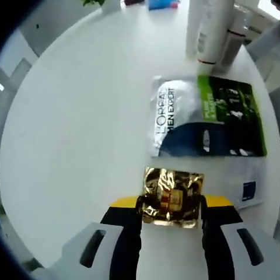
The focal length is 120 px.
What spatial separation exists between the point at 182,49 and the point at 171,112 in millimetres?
147

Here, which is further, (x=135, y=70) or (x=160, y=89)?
(x=135, y=70)

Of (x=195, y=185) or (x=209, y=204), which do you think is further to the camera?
(x=195, y=185)

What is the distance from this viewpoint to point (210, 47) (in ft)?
0.310

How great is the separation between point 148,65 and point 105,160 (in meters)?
0.157

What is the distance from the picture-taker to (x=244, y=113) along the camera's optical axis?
11.7 cm

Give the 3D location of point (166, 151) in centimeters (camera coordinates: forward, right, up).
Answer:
(12.9, 2.8, -1.2)

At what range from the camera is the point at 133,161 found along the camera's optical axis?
13.8 cm

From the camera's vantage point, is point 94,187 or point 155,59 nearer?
point 94,187

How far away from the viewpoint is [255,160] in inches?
3.94

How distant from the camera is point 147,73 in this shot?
170 millimetres

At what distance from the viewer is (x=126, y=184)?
0.133m

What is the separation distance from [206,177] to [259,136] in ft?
0.312

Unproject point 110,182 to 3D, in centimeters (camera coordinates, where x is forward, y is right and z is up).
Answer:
(13.7, -3.6, -4.9)

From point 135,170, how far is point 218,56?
175 millimetres

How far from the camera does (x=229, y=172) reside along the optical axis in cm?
10.8

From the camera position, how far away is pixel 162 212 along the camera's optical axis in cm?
10.8
